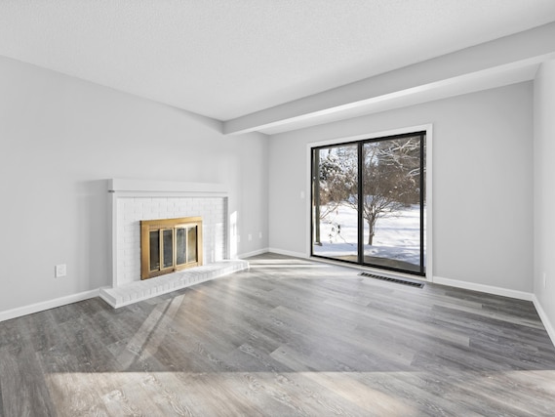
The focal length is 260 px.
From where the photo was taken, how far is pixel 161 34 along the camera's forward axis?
6.77 ft

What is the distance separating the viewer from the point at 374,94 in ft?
9.53

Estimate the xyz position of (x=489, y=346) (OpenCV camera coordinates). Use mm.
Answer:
(1633, 1068, 2115)

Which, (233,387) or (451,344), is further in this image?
(451,344)

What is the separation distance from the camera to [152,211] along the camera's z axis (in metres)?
3.34

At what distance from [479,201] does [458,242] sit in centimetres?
56

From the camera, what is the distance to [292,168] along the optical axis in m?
5.10

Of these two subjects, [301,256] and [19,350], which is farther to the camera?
[301,256]

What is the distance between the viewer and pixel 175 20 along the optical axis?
1.92 meters

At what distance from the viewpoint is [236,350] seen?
1.96 m

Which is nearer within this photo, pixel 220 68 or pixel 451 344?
pixel 451 344

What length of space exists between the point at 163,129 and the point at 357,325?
11.1 ft

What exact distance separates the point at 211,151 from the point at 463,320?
386 centimetres

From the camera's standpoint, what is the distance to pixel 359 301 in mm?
2936

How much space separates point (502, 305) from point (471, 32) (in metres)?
2.68

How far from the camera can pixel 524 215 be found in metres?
3.08

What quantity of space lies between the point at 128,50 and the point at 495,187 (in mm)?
4192

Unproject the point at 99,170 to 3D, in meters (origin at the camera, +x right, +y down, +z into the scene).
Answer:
(-2.10, -0.44, 2.92)

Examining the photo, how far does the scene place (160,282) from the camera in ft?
10.1

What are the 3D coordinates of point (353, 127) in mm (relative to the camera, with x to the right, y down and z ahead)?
(1218, -1316, 4302)

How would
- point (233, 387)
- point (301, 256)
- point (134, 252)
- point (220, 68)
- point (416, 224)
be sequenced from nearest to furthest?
point (233, 387)
point (220, 68)
point (134, 252)
point (416, 224)
point (301, 256)

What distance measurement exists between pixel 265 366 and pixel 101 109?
3208 millimetres

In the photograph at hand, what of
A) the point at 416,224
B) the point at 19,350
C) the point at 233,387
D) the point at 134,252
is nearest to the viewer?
the point at 233,387
